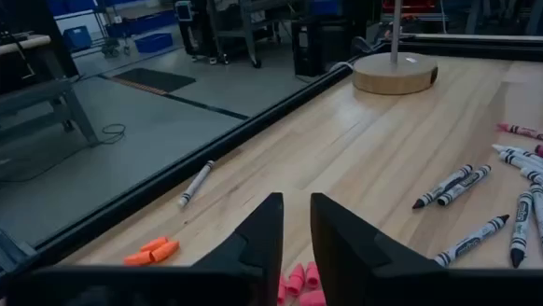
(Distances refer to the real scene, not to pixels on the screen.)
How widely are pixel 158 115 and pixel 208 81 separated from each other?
89.0cm

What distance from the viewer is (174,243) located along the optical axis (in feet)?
0.889

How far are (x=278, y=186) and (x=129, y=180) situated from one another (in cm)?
179.6

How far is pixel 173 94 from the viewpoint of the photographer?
321.6 cm

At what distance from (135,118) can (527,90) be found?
9.320ft

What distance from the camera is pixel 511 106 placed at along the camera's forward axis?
1.364 feet

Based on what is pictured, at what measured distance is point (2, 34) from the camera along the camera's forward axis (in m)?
2.004

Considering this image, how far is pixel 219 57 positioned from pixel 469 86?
385.7 cm

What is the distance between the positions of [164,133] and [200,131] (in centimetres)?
29.8

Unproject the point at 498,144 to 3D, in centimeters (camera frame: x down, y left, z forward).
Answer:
(-1.0, -26.3, 34.6)

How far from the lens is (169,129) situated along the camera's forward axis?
8.132 ft

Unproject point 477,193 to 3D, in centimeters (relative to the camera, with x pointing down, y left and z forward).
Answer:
(3.9, -19.6, 28.4)

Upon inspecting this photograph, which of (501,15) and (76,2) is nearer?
(501,15)

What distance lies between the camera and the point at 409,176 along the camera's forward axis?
319 millimetres

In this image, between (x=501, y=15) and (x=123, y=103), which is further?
(x=123, y=103)

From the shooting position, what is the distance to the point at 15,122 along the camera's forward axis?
8.022 ft

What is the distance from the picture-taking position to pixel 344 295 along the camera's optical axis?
2.91 inches

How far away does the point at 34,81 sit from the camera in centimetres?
209.1

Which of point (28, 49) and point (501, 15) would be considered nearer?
point (28, 49)

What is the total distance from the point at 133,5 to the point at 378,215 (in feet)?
19.202

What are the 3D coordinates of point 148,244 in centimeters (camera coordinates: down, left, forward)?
(8.3, 11.0, 27.0)

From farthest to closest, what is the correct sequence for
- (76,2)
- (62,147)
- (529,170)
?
(76,2) > (62,147) > (529,170)

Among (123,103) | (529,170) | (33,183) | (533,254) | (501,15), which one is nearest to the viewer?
(533,254)
